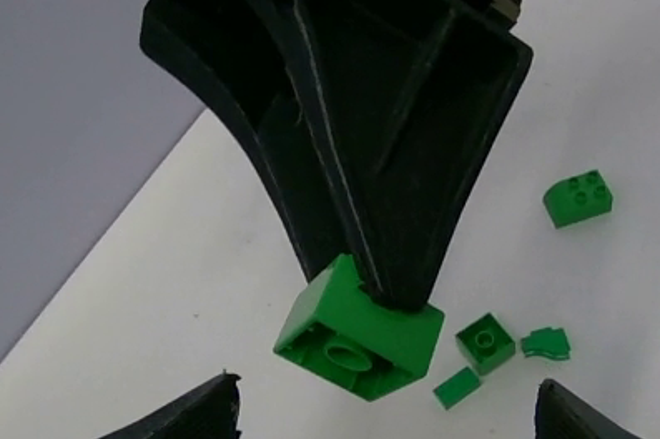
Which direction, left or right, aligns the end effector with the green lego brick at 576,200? Right
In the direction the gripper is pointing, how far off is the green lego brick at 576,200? 320 mm
